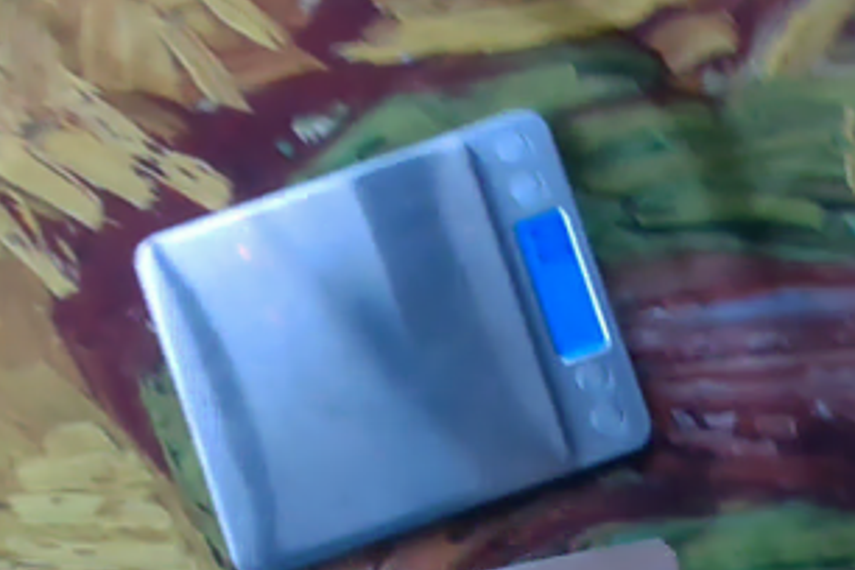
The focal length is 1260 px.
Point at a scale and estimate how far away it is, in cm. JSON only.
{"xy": [386, 325], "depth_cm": 36.3}
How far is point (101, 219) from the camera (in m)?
0.379
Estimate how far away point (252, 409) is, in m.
0.363
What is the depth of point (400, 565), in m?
0.368
